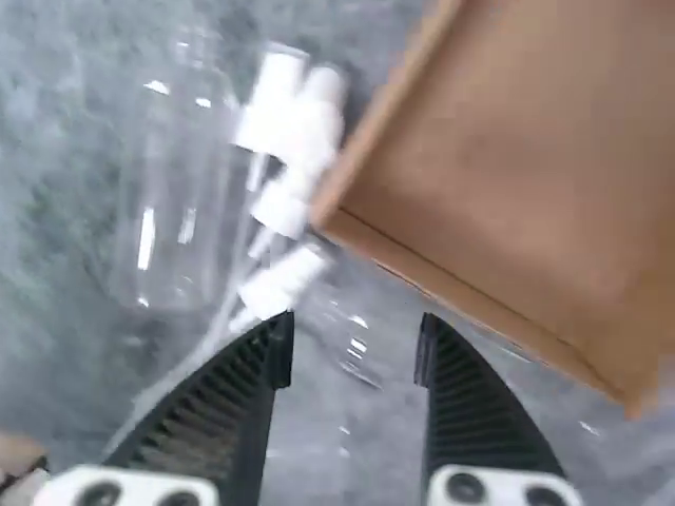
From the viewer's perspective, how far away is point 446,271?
0.733 feet

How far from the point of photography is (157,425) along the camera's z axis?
8.9 centimetres

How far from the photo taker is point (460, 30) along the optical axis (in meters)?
0.19

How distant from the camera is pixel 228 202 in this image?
216 mm

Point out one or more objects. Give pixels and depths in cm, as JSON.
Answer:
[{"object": "brown cardboard box", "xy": [527, 157], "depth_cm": 20.9}]

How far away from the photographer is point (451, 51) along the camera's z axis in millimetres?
197

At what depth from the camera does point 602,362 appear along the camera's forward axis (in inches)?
8.83

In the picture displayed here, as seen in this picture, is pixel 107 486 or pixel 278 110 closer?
pixel 107 486

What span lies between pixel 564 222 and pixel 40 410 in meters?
0.28

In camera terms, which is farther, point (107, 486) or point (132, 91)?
point (132, 91)

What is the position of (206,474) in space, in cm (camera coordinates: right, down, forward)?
(-2.3, 3.7, 8.0)

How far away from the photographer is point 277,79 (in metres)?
0.20

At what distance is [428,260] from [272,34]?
0.12m

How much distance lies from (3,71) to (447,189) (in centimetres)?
19.9

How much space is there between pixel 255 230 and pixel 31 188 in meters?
0.10

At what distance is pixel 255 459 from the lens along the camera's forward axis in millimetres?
95

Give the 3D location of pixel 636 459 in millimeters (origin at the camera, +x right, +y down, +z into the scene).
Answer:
(147, 105, 242)

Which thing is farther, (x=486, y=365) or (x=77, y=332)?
(x=77, y=332)
